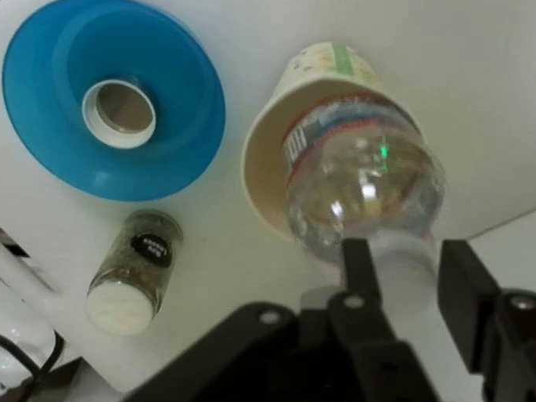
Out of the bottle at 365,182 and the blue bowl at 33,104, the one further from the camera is the blue bowl.
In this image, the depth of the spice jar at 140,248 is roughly 361 millimeters.
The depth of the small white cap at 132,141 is 362 millimeters.
